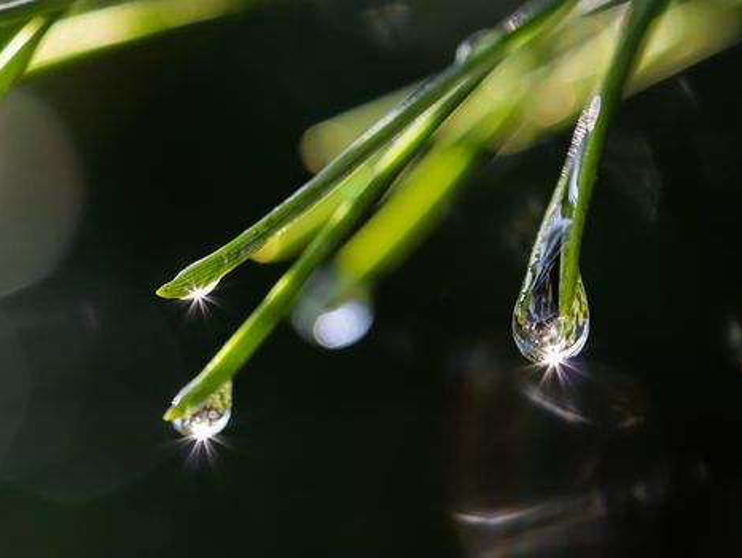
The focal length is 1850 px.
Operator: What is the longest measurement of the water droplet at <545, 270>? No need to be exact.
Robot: It's 1cm long.
